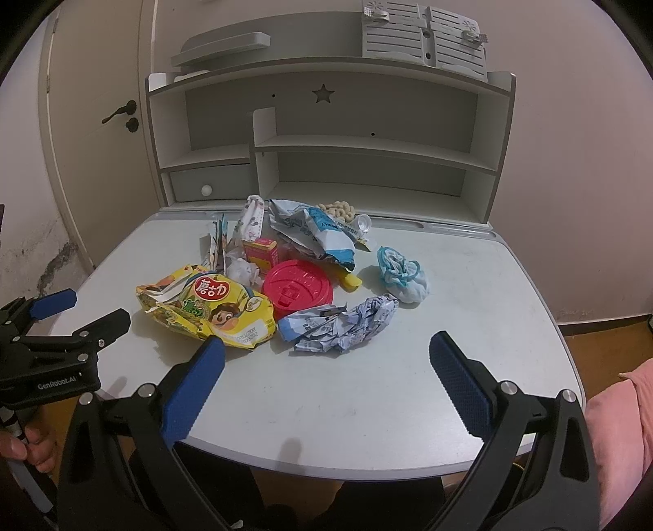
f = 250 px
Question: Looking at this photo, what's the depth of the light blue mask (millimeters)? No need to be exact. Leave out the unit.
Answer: 291

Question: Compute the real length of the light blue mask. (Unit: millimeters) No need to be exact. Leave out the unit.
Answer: 84

